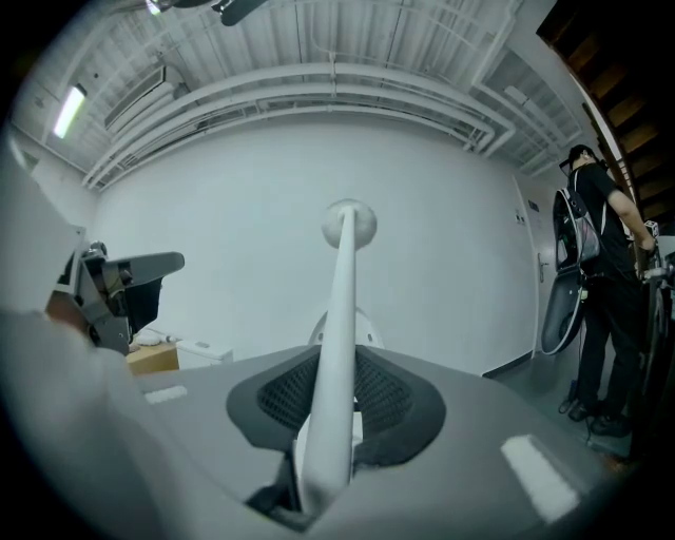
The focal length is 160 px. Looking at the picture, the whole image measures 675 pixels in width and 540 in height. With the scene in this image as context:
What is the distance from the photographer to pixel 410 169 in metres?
1.065

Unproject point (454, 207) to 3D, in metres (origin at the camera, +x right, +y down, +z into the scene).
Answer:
(0.878, -0.466, 1.036)

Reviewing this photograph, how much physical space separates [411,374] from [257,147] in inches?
63.03

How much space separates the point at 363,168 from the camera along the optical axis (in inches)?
40.94

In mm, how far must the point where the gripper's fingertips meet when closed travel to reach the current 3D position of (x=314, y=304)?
796

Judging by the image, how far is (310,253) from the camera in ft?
3.031

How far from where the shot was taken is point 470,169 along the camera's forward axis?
1.132 m

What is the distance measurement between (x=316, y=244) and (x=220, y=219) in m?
0.718

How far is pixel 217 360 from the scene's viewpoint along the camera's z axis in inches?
24.37

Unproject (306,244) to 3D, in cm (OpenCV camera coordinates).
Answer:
(-20.6, -13.9, 93.2)

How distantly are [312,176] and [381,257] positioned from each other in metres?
0.727

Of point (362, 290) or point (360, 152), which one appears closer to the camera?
point (362, 290)

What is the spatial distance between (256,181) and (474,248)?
5.520ft

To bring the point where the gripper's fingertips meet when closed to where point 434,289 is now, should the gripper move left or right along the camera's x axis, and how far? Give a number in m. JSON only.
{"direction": "right", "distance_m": 0.602}

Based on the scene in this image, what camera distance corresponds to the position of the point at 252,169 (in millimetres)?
1002

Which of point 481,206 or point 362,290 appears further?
point 481,206

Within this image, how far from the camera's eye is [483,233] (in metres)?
1.023

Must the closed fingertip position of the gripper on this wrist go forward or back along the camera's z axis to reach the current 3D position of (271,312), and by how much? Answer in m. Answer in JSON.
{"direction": "forward", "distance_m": 0.755}

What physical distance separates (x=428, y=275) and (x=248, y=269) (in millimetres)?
1128

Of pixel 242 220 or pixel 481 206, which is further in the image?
pixel 481 206

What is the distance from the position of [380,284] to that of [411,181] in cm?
80.6

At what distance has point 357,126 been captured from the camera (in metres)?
1.119

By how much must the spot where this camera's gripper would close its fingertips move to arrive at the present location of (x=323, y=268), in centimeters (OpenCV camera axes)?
(-9.4, -4.7, 80.5)

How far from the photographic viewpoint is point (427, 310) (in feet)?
2.957

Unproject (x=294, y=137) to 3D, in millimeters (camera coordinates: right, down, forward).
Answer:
(-378, -1069, 1067)
